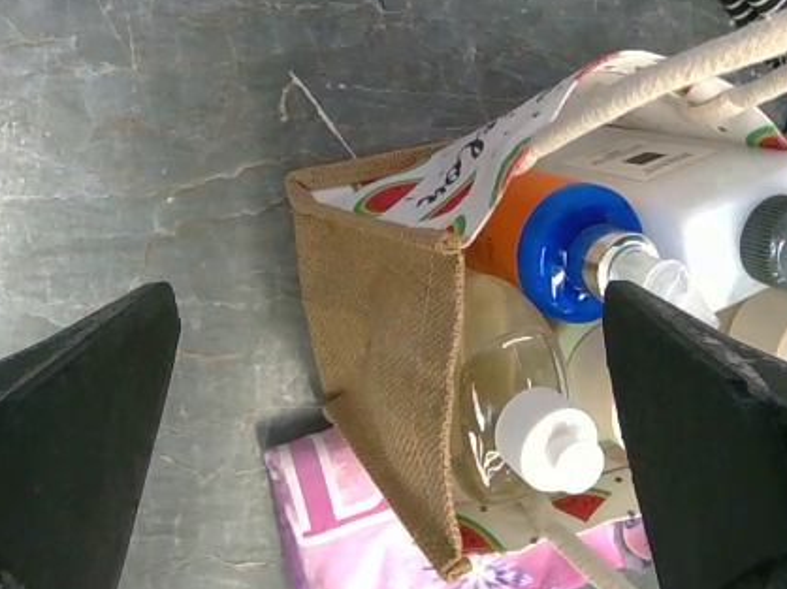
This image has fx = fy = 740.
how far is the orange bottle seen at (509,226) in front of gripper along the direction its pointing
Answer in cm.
9.4 cm
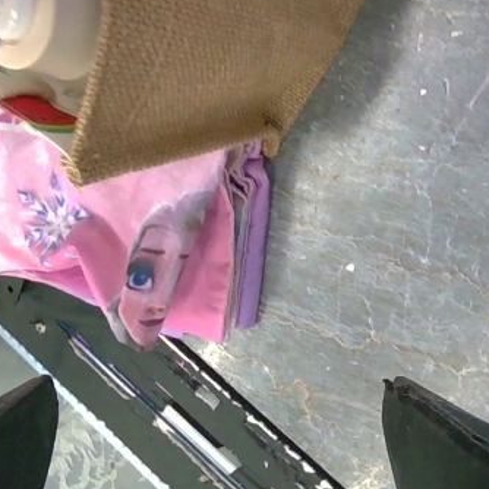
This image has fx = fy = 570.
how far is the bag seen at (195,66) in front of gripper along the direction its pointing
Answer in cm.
13.0 cm
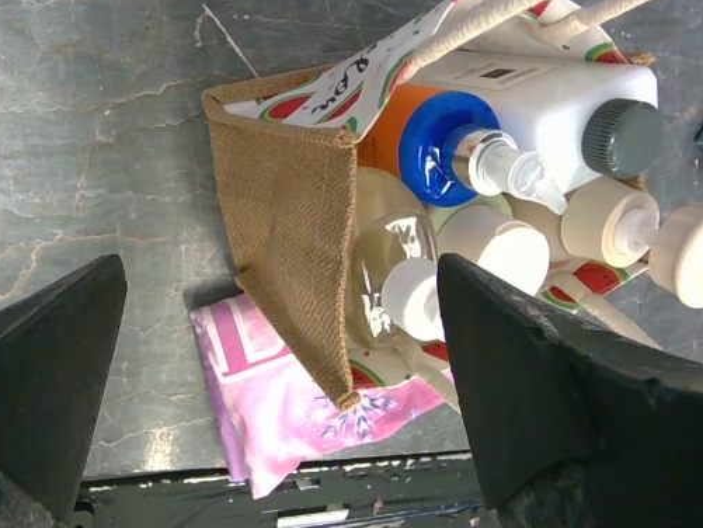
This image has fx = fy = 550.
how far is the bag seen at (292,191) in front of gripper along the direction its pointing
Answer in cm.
9.1 cm
